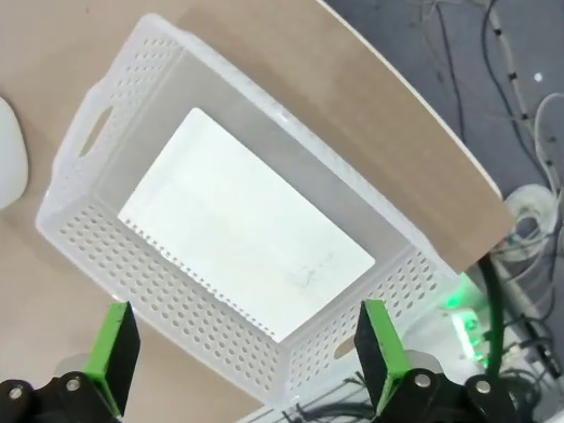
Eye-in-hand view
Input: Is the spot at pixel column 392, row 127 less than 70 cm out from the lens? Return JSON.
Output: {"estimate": true}
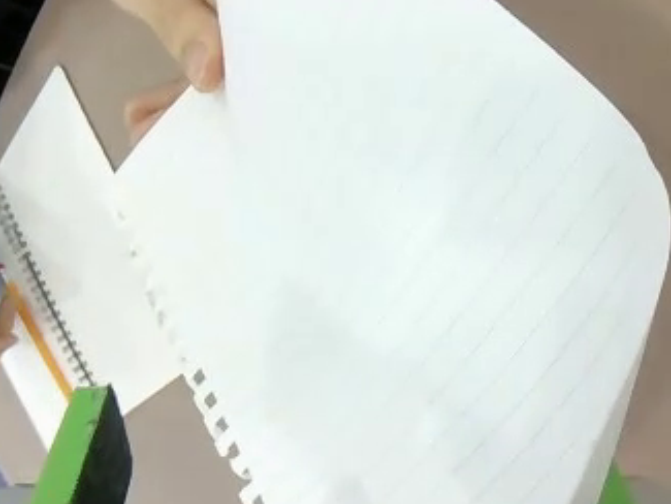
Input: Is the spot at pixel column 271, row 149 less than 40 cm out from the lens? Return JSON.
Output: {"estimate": true}
